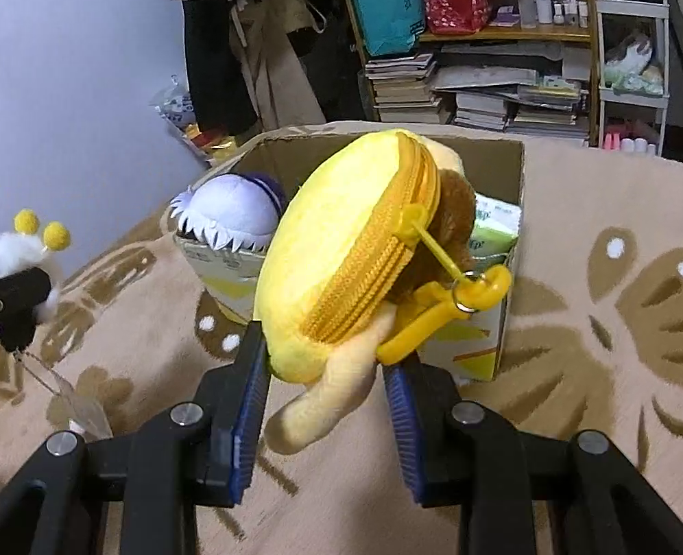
**What margin of depth does the point at (x=116, y=32) have over the point at (x=534, y=337), in centimeters? Digits only.**
72.0

**Calculate the distance from the point at (x=607, y=354) to the point at (x=314, y=485). (in centimeters) Digits only.**
22.7

**I want the one farther from the camera, the point at (x=369, y=1) or the point at (x=324, y=459).**
point at (x=369, y=1)

**Less than 40cm between the lens and the point at (x=314, y=485)?**
Yes

